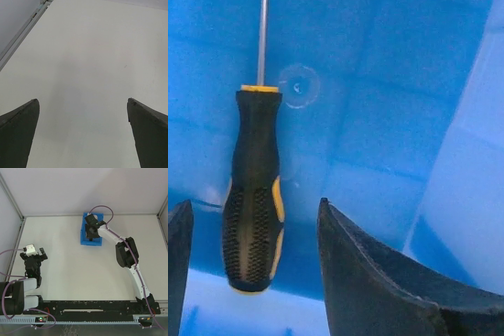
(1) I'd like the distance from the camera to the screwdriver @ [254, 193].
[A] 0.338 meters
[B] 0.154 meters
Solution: B
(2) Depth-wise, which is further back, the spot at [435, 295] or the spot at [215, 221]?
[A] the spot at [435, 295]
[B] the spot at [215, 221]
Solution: B
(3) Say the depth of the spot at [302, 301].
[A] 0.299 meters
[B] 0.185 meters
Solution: B
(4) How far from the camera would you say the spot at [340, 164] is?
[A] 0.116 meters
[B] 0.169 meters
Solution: B
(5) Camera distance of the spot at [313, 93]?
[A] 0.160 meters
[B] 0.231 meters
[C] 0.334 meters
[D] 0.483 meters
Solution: A
